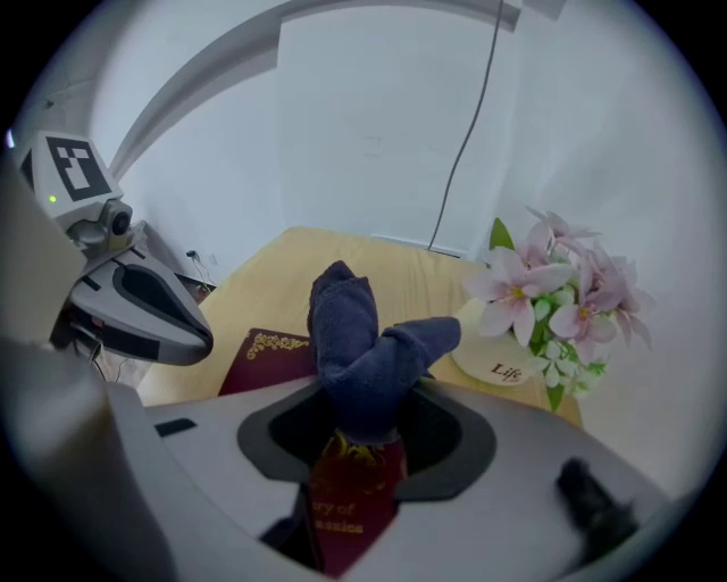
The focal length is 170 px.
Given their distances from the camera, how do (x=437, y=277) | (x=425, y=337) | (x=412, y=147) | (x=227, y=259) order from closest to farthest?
1. (x=425, y=337)
2. (x=437, y=277)
3. (x=412, y=147)
4. (x=227, y=259)

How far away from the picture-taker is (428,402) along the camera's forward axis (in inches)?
2.66

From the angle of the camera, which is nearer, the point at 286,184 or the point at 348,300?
the point at 348,300

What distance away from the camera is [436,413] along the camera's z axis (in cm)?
6.3

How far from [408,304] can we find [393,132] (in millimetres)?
452

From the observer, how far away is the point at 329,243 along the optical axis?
1.178 feet

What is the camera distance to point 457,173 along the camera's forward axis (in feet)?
1.244

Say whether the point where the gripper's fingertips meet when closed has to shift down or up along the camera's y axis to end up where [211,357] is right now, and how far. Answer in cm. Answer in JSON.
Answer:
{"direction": "down", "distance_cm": 2.6}

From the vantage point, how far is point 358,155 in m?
0.412

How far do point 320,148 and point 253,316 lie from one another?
1.653 ft

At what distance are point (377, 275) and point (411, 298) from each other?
0.233ft

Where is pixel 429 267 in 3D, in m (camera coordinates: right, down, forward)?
(0.130, -0.046, 0.330)

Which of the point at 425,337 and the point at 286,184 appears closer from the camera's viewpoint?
the point at 425,337

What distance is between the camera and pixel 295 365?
126 millimetres

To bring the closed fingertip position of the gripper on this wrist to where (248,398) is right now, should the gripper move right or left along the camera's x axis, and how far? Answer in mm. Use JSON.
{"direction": "left", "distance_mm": 45}

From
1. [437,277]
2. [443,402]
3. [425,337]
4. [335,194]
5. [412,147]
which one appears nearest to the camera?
[443,402]

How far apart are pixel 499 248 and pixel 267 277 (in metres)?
0.301

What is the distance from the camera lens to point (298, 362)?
0.420ft

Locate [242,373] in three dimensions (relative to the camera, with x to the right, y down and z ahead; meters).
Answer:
(-0.099, 0.067, 0.113)

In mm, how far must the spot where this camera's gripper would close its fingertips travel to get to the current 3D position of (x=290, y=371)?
55

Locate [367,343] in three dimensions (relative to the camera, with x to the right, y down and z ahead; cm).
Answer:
(0.1, 3.0, 9.5)

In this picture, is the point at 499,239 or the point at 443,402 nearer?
the point at 443,402

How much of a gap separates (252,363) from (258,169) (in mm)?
690

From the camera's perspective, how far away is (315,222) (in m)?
0.571

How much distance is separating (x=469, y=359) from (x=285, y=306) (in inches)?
9.45

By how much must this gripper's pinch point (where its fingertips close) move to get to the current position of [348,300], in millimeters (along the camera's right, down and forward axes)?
(-4, -47, 0)

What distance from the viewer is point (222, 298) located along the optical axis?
0.716 ft
